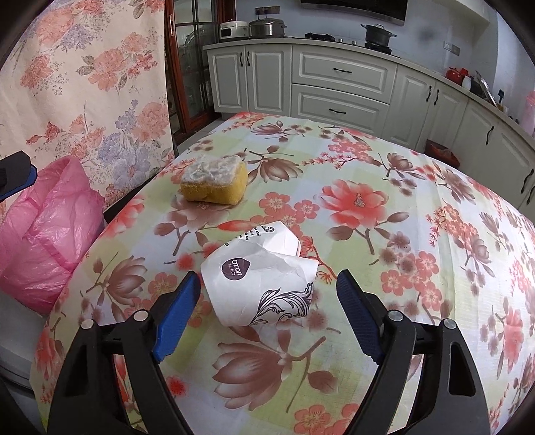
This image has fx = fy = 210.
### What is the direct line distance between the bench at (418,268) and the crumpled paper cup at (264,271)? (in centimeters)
Close to 14.7 cm.

